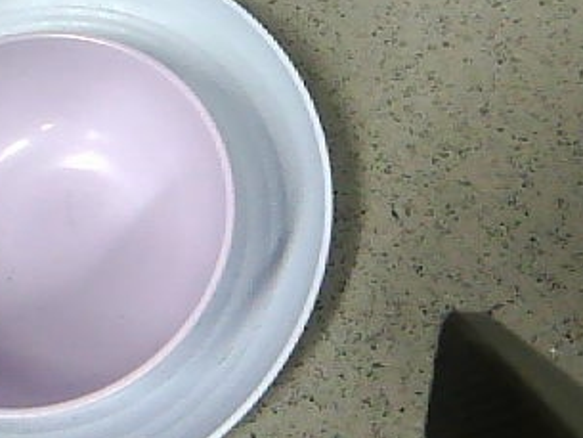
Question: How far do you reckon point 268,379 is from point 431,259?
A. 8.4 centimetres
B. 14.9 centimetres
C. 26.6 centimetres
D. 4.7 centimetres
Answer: A

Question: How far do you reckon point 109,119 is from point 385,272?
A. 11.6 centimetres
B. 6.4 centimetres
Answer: A

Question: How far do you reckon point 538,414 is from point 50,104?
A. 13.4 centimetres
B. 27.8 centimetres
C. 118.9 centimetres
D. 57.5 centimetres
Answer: B

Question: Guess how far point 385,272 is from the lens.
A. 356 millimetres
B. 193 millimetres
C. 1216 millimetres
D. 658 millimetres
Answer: A

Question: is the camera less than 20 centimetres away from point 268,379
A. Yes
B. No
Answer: B

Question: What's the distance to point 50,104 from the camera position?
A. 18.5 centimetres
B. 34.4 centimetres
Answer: B

